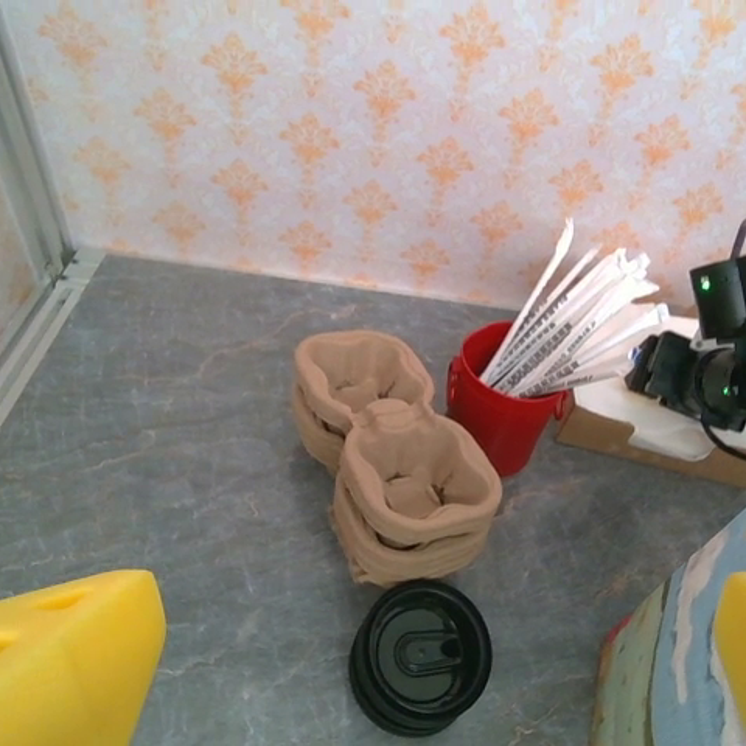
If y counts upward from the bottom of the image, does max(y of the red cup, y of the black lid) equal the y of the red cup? yes
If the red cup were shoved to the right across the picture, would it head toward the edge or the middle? the edge
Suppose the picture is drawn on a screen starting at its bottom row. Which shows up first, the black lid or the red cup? the black lid
